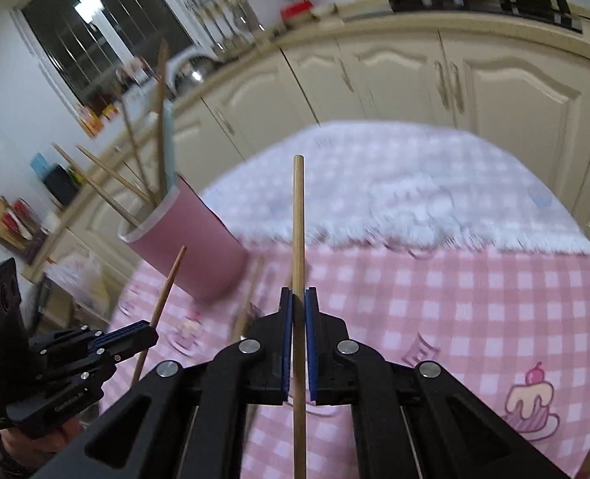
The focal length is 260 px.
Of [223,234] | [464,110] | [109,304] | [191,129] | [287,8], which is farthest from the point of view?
[287,8]

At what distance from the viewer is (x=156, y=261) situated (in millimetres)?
212

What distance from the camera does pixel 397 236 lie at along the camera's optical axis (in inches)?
7.88

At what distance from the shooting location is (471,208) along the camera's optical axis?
0.183 meters

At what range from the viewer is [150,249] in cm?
19.9

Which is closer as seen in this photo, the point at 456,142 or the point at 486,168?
the point at 486,168

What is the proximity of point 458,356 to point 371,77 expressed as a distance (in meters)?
0.855

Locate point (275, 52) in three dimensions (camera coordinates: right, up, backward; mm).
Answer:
(-90, 846, -978)

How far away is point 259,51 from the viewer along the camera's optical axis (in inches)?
37.22

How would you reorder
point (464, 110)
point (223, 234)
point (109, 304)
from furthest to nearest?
1. point (109, 304)
2. point (464, 110)
3. point (223, 234)

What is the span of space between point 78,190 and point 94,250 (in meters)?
0.377

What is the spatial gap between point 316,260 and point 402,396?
0.563 feet

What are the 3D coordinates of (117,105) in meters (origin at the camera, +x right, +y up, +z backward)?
(-1.089, 0.796, -1.184)

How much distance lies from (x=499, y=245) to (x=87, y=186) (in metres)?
1.322

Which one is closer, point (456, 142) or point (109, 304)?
point (456, 142)

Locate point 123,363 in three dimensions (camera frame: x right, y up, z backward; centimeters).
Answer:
(-21.6, -15.9, -25.6)

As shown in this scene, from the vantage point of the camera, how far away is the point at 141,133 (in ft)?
2.932

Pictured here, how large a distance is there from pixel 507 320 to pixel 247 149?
47.56 inches

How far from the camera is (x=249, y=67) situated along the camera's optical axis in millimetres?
970

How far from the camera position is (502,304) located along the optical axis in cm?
13.3

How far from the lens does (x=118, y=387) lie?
0.234 meters

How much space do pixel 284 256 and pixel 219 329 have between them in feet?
0.306

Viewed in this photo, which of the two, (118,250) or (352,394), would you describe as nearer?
(352,394)
